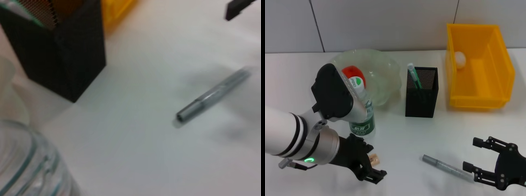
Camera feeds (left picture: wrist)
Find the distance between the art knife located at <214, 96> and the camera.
Somewhere near 11.2 inches.

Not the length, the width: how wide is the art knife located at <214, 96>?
It's about 0.7 inches across.

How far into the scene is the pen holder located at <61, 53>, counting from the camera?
Its depth is about 8.7 inches.

